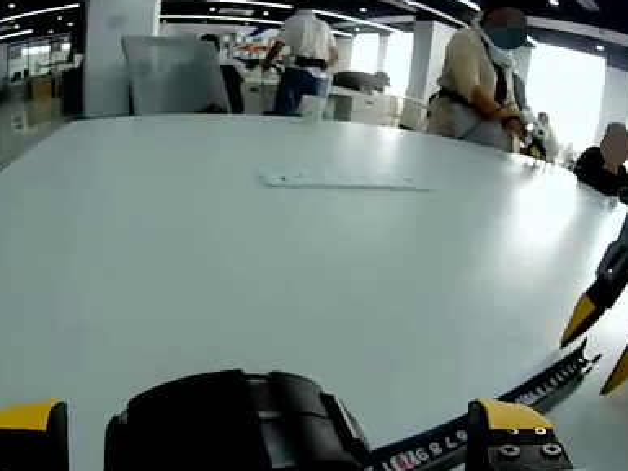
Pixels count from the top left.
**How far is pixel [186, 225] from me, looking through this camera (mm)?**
347 millimetres

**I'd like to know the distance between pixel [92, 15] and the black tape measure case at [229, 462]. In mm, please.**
4336 millimetres

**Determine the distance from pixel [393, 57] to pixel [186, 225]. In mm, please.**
5683 millimetres

